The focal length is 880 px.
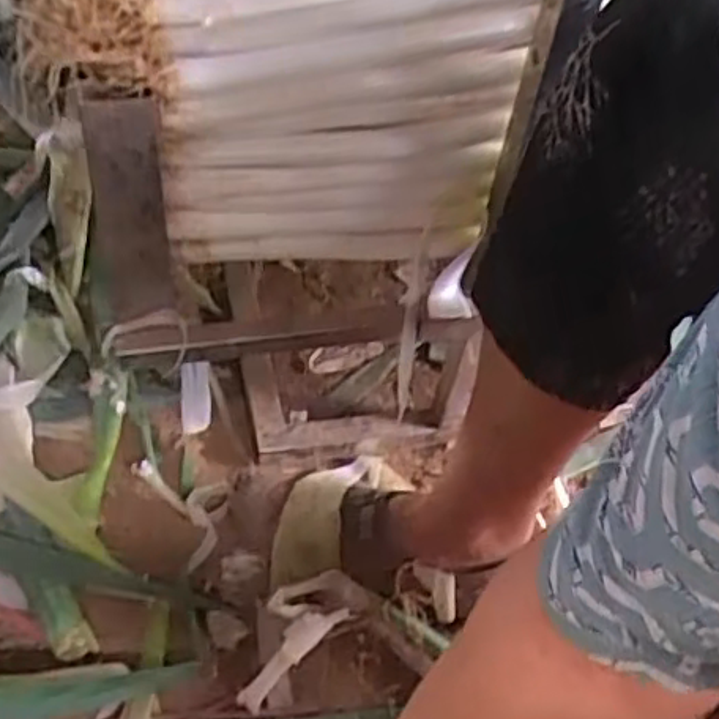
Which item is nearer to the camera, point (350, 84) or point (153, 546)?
point (350, 84)

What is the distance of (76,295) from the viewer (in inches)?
32.96

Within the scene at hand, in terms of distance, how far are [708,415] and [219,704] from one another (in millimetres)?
468

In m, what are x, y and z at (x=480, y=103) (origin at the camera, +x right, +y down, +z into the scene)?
(0.077, -0.163, 0.561)

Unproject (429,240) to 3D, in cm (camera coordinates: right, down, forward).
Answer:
(5.0, -8.4, 62.4)

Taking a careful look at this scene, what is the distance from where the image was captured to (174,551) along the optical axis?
69.4cm

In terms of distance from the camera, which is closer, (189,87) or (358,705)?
(189,87)

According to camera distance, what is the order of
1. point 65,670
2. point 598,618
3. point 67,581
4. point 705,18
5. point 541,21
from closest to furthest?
1. point 598,618
2. point 705,18
3. point 541,21
4. point 65,670
5. point 67,581

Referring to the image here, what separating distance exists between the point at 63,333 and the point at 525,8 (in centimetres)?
48.6

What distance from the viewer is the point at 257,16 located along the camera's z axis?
50.7 cm

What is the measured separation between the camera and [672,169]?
40.8 cm

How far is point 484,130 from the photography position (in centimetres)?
57.3

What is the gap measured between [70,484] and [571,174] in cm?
46.5

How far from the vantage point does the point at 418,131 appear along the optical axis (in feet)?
1.857

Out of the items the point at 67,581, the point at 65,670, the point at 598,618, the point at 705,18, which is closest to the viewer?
the point at 598,618

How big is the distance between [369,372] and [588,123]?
1.415 feet

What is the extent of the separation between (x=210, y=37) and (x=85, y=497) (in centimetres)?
37.0

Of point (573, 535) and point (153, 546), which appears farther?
point (153, 546)

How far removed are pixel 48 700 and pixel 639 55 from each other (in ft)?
1.647

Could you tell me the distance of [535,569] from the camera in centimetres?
34.2

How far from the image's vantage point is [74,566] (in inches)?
25.95

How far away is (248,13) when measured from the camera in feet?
1.668

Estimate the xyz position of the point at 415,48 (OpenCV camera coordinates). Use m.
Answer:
(0.033, -0.183, 0.520)
